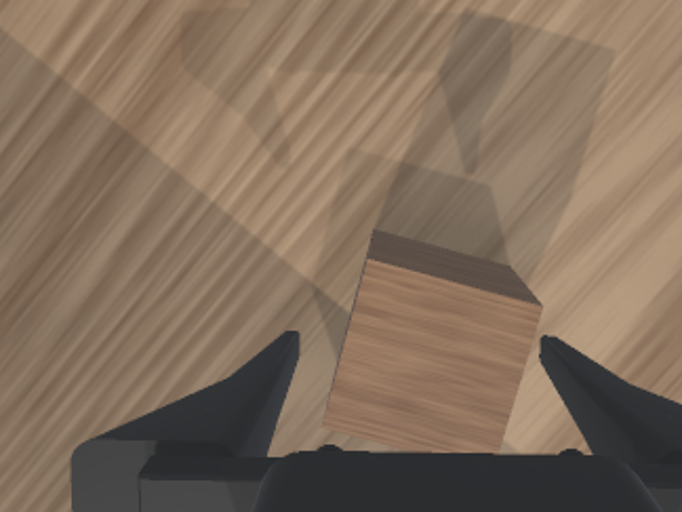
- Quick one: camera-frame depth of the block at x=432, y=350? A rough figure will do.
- 191 mm.
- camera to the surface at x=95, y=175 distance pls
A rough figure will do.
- 243 mm.
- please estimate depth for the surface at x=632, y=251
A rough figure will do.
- 232 mm.
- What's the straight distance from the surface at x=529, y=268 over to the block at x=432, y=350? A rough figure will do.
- 68 mm.
